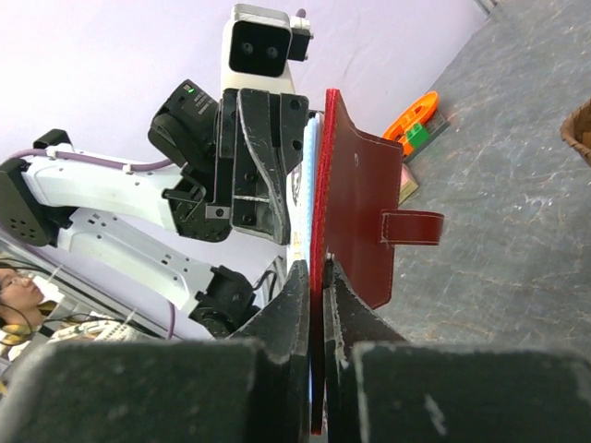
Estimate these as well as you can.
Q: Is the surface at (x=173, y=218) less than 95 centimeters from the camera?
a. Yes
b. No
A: a.
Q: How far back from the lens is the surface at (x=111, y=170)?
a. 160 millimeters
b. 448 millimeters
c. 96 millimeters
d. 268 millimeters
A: b.
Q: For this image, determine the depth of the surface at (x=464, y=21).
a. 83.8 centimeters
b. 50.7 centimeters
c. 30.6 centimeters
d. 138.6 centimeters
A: a.
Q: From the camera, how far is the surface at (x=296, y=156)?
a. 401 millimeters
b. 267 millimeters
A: b.
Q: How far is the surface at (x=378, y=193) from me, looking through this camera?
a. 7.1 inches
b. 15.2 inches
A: a.
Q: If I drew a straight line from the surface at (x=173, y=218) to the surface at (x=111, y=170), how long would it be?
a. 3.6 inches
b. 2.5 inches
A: a.
